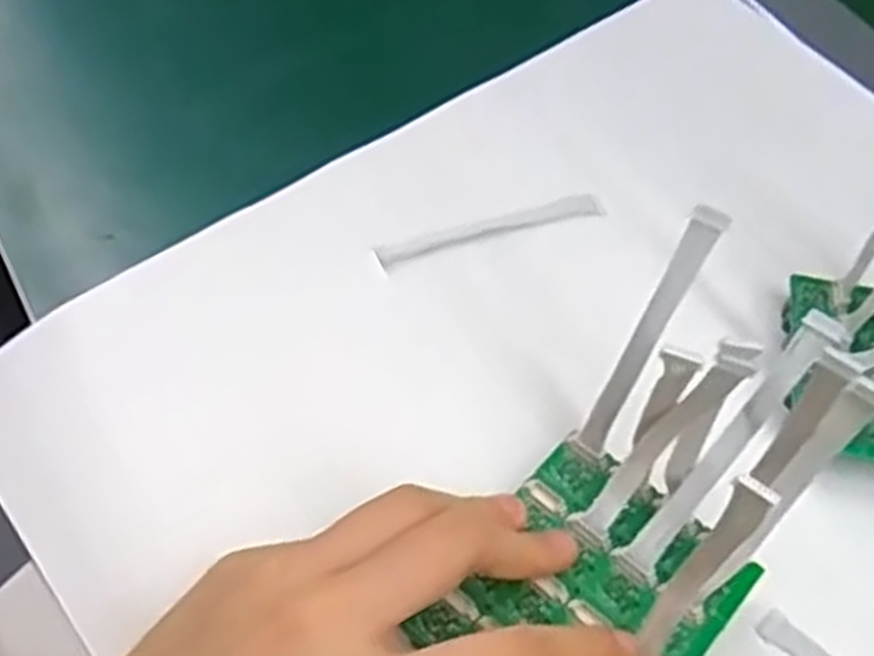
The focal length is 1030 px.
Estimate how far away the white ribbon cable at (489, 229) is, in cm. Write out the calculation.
Opposite edges: (376, 261), (599, 202)
Physical size ≈ 8.8 cm
Size in pixels = √((599 - 376)² + (261 - 202)²) = 231 px
Depth = focal length · physical size / size in pixels = 1030 · 8.8 / 231 = 39.2 cm
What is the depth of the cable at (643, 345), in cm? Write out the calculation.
Opposite edges: (715, 209), (580, 447)
Physical size ≈ 7.8 cm
Size in pixels = √((715 - 580)² + (447 - 209)²) = 274 px
Depth = focal length · physical size / size in pixels = 1030 · 7.8 / 274 = 29.3 cm
